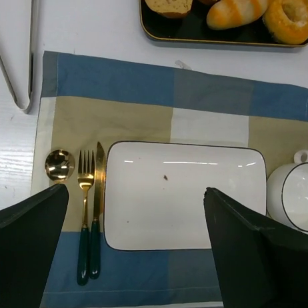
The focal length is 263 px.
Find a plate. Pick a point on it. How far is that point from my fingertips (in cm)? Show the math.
Where the fingertips would meet: at (133, 191), depth ≈ 14.9 cm
Plate: at (184, 200), depth ≈ 40.1 cm
Forward = object depth - fingertip depth = 40.1 - 14.9 = 25.2 cm
Right of the fingertips ≈ 6.8 cm
Down from the fingertips ≈ 4.2 cm
Distance = √(forward² + right² + down²) = √(25.2² + 6.8² + 4.2²) = 26.4 cm
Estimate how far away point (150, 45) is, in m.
0.422
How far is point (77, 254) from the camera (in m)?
0.371
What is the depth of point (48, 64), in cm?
37.4
